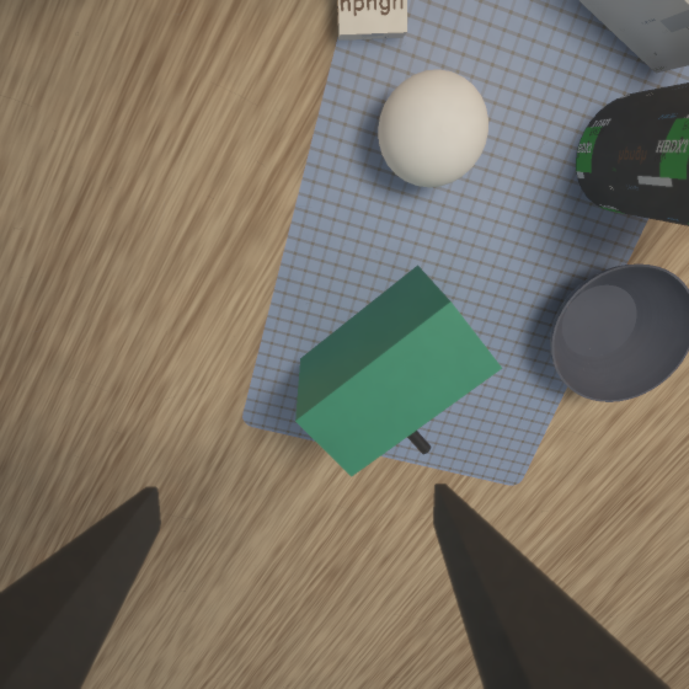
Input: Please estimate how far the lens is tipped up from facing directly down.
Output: 21°
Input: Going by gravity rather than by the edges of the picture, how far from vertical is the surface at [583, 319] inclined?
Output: 90°
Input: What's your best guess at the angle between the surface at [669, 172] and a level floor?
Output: 90°
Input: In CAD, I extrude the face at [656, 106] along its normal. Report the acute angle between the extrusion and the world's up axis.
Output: 90°
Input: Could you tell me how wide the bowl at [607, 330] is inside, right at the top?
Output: 86 millimetres
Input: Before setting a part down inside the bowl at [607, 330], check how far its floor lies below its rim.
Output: 29 millimetres
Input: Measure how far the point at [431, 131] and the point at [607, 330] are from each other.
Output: 189 millimetres
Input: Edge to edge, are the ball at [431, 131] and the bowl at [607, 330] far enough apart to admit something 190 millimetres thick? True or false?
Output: false
